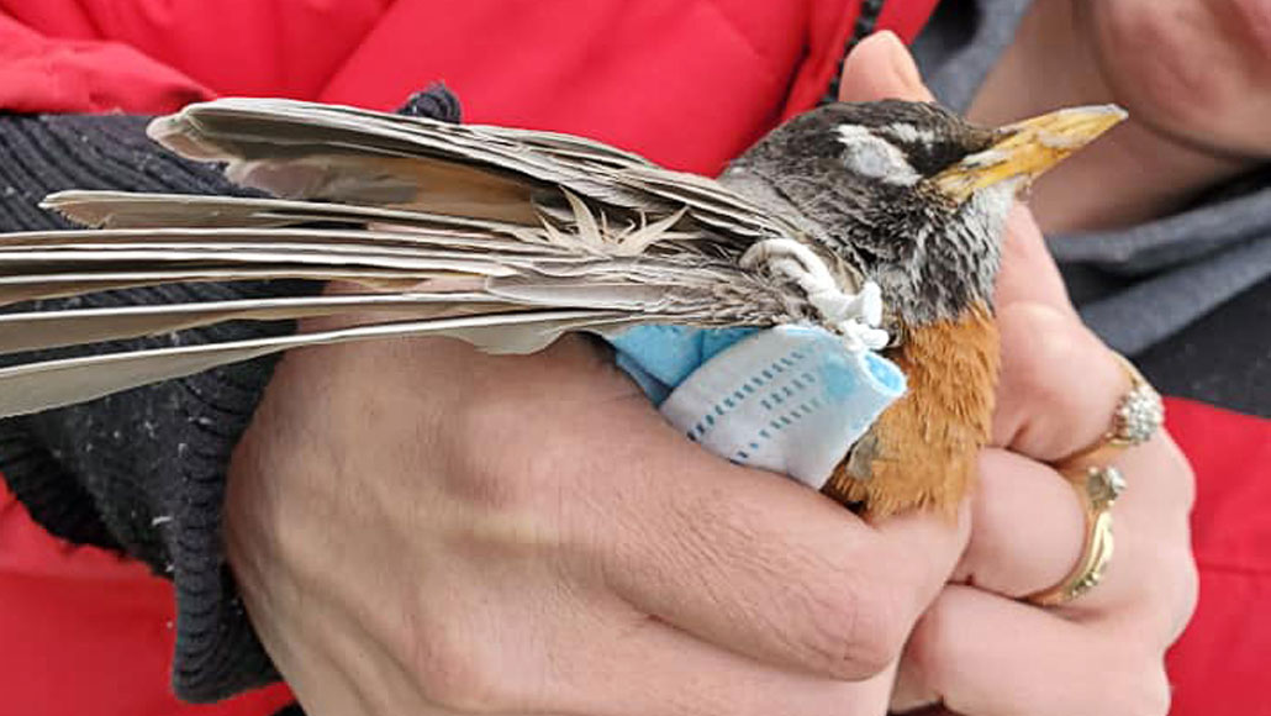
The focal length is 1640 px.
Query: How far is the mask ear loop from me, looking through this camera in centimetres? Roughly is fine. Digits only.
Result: 19
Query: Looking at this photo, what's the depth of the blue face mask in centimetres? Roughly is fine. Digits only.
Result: 19
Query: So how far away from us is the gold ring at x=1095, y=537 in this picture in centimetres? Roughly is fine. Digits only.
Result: 24
